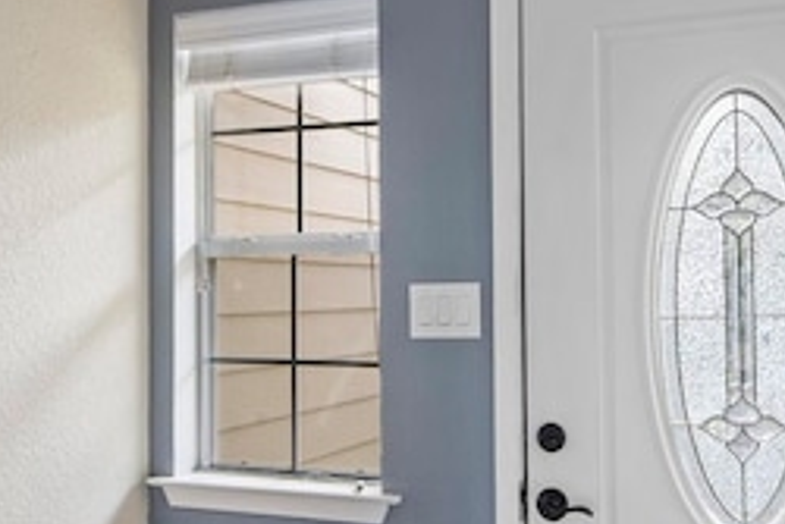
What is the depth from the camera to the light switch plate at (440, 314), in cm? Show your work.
Opposite edges: (408, 311), (481, 311)
True span across the view: about 16.4 cm
Span in pixels = 481 - 408 = 73 px
Focal length: about 1000 px
Depth = focal length * true span / span in pixels = 1000 * 16.4 / 73 = 224.7 cm
